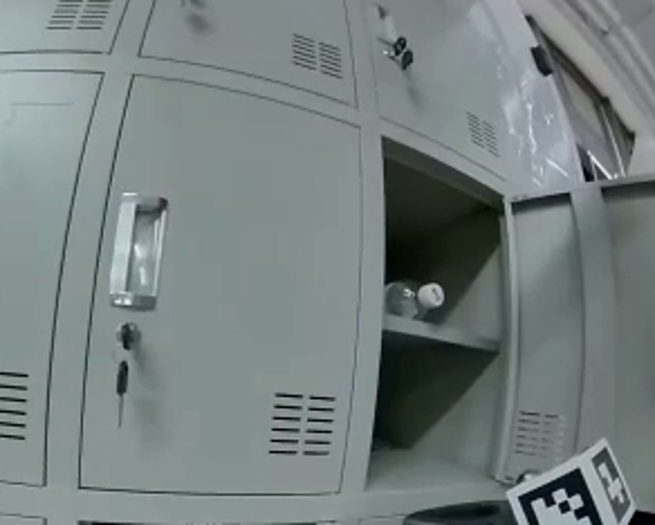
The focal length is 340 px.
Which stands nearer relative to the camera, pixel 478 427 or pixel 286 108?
pixel 286 108

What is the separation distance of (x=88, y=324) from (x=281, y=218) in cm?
21.0

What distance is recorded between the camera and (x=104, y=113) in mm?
298

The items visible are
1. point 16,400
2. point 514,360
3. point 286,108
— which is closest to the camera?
point 16,400

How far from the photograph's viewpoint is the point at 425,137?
0.501 metres

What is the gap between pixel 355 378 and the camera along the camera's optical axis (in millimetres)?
344

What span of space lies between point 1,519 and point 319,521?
12.43 inches

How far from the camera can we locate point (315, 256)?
0.358 metres

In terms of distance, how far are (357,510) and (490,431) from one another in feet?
1.007

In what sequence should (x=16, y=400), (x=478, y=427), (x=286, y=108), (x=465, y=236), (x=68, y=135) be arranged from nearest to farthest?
1. (x=16, y=400)
2. (x=68, y=135)
3. (x=286, y=108)
4. (x=478, y=427)
5. (x=465, y=236)

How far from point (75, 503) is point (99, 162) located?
31.9cm

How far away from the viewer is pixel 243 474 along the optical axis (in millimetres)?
259

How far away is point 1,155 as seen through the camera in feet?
0.777

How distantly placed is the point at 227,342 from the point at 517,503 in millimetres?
271

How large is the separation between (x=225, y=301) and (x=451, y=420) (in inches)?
19.61

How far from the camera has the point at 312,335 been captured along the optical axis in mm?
332

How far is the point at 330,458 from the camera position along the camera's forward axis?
0.306 m

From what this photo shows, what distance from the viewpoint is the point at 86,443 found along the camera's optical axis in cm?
20.1

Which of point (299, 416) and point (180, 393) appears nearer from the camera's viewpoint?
point (180, 393)

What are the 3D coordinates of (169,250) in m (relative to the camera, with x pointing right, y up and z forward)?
(-0.138, 0.017, 0.288)

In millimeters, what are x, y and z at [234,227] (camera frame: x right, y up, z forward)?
(-86, 36, 324)

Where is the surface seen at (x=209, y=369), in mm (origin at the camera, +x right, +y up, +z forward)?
(-101, -91, 274)
